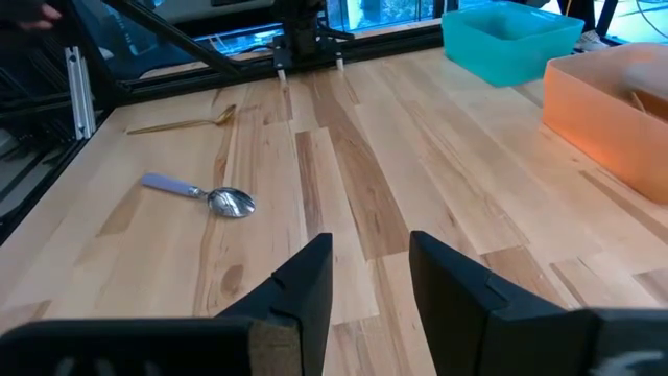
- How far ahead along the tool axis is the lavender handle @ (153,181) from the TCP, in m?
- 0.277 metres forward.
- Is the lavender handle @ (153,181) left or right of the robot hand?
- Pretty sure it's left.
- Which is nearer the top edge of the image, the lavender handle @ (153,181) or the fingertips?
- The lavender handle @ (153,181) is closer to the top edge than the fingertips.
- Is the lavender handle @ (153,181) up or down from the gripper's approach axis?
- It's down.
